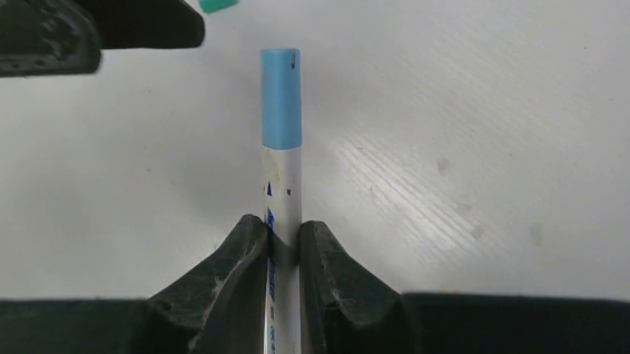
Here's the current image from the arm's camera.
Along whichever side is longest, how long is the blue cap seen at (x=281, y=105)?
0.029 m.
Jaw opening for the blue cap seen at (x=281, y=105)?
0.011 m.
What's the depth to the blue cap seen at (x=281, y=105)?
0.130 m.
